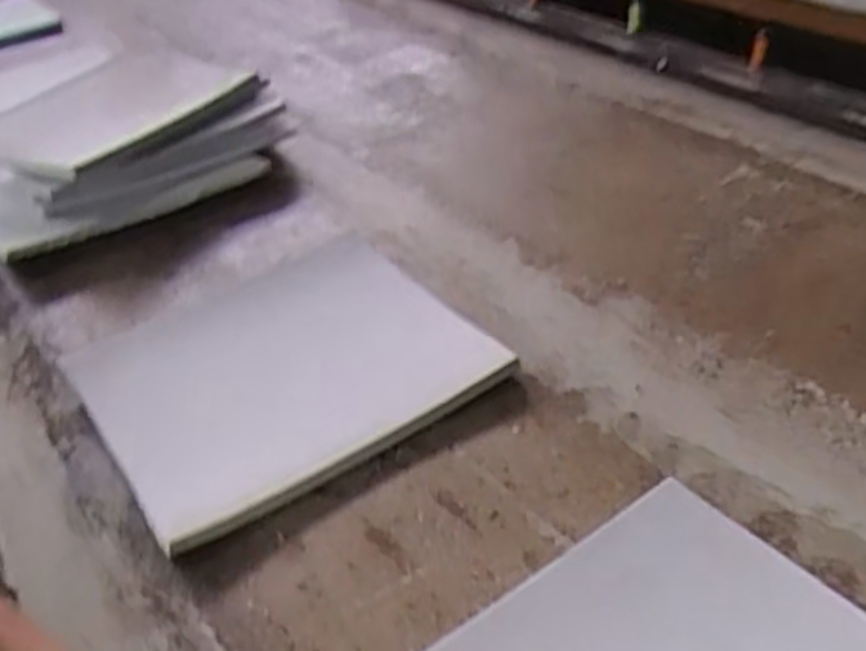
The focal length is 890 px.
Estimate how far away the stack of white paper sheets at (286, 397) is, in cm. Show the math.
Edge pixels: (148, 526), (508, 347)
Actual size ≈ 30.9 cm
Apparent size = √((508 - 148)² + (526 - 347)²) = 402 px
Depth = focal length · actual size / apparent size = 890 · 30.9 / 402 = 68.4 cm
